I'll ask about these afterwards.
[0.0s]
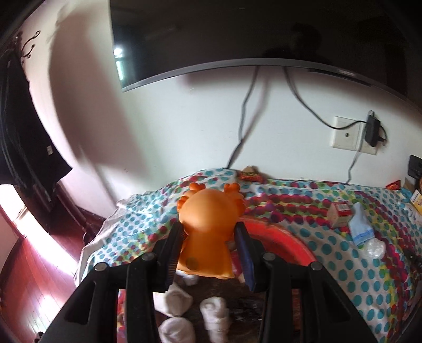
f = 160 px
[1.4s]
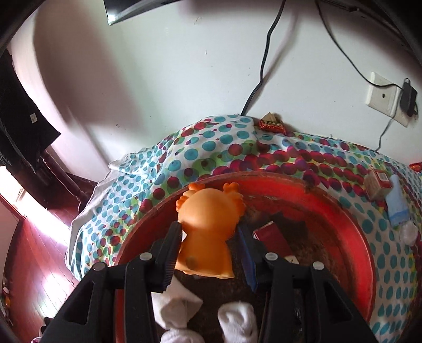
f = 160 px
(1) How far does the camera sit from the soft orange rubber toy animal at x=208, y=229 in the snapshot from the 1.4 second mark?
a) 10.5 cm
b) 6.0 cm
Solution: a) 10.5 cm
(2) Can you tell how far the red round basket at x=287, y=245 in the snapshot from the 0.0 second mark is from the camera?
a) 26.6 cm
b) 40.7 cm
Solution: a) 26.6 cm
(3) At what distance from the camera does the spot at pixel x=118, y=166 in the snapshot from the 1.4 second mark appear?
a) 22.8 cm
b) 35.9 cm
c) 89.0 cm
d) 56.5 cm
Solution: d) 56.5 cm
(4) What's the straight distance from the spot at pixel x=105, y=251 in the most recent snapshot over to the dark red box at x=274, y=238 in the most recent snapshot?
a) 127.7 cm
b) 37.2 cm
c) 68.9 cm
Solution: b) 37.2 cm
